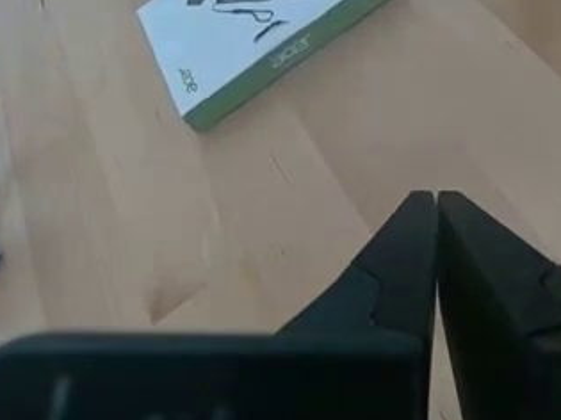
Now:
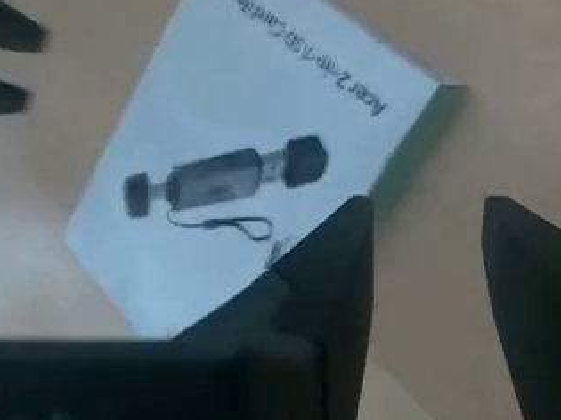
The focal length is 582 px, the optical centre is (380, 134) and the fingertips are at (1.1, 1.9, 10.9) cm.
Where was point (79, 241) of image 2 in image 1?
[147, 14]
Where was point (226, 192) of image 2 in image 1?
out of view
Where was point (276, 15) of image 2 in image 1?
out of view
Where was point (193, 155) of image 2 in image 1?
out of view
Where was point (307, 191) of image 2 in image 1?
[301, 1]
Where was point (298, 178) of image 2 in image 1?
out of view
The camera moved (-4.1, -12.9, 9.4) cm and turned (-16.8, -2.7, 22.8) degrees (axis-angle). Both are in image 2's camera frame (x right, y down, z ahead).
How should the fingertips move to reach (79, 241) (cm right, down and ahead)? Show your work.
Same point in image 1: (147, 14)
Lens distortion: small
With the camera's turn undone = (147, 14) rotated by (16.8, 2.7, -22.8) degrees = (95, -65)
Disparity in y = -65 - 241 = -306 px
Pixels from centre = -65 - 134 = -199 px
Depth = (focal length · move down - pixels from centre · move ahead) / disparity = (582 · (-12.9) - (-199) · 9.4) / (-306) = (-7507.8 - (-1870.6)) / (-306) = -5637.2 / (-306) = 18.4 cm
Right of the camera = (x - centre x) · depth / focal length = (79 - 380) · 18.4 / 582 = -9.5 cm
Down from the camera = (y - centre y) · depth / focal length = (241 - 134) · 18.4 / 582 = 3.4 cm
Offset = (right, down, depth) - fingertips = (-9.5, 3.4, 18.4) - (1.1, 1.9, 10.9) = (-10.6, 1.5, 7.5) cm
Between the fingers? no
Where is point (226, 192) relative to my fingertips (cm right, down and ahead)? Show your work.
Same point in image 1: out of view, so can't triangulate
Depth ≈ 15.6 cm
Right of the camera = (x - centre x) · depth / focal length = (226 - 380) · 15.6 / 582 = -4.1 cm
Down from the camera = (y - centre y) · depth / focal length = (192 - 134) · 15.6 / 582 = 1.6 cm
Offset = (right, down, depth) - fingertips = (-4.1, 1.6, 15.6) - (1.1, 1.9, 10.9) = (-5.2, -0.3, 4.7) cm
Between the fingers? no
